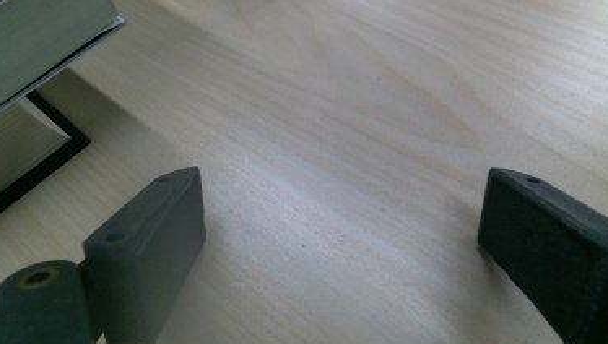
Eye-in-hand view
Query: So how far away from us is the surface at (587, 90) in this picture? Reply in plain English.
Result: Looking through the camera, the surface at (587, 90) is about 4.9 in away.
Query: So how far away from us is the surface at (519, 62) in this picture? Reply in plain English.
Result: Looking through the camera, the surface at (519, 62) is about 5.2 in away.
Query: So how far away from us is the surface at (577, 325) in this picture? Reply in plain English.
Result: Looking through the camera, the surface at (577, 325) is about 2.4 in away.
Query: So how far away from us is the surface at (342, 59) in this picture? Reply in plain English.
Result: Looking through the camera, the surface at (342, 59) is about 5.3 in away.
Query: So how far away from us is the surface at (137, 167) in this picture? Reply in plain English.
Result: Looking through the camera, the surface at (137, 167) is about 4.5 in away.
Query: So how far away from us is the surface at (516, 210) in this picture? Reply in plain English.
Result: Looking through the camera, the surface at (516, 210) is about 3.0 in away.
